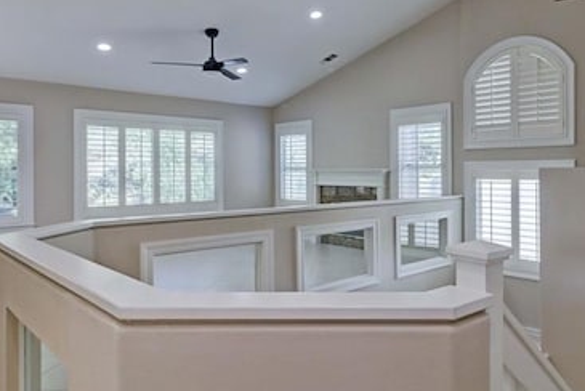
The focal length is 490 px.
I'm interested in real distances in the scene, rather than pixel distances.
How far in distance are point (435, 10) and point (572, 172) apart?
3575mm

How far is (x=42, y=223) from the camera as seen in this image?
293 inches

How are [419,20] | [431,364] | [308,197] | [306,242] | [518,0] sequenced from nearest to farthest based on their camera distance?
[431,364] < [306,242] < [518,0] < [419,20] < [308,197]

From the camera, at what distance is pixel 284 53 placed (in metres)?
7.31

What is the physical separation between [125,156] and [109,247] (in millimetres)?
4778

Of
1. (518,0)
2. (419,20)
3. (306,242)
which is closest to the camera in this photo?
(306,242)

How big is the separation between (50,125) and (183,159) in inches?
80.5

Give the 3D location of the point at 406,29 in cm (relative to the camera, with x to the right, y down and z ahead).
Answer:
(174, -251, 712)

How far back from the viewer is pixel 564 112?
5218 millimetres

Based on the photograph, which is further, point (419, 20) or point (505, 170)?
point (419, 20)

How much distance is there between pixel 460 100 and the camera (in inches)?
250

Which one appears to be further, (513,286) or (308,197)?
(308,197)

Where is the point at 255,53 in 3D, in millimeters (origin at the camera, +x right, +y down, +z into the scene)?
(-496, -2077, 7192)

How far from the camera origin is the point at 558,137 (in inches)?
207

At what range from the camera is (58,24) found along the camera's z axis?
601cm

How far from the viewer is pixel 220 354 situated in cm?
123

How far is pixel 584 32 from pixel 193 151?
633 centimetres

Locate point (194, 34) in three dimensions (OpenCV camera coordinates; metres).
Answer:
(-1.22, -2.10, 6.49)

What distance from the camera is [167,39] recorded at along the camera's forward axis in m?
6.57

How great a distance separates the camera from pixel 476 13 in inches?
240

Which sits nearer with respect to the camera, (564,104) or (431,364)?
(431,364)

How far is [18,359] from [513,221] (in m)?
5.10

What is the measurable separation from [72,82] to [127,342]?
23.5ft
